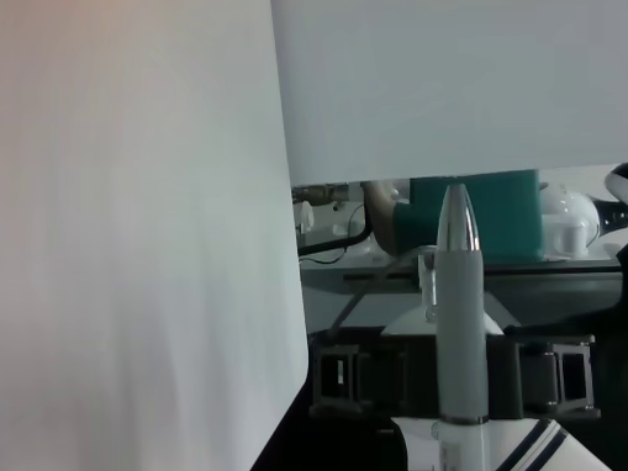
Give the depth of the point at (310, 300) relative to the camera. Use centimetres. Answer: 209.7 cm
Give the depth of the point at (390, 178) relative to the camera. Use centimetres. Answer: 78.0 cm
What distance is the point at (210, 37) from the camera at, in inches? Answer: 23.0 in
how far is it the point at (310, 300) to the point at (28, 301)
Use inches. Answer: 69.3 in
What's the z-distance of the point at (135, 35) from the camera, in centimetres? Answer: 46.1 cm
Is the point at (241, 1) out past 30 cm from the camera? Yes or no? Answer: yes
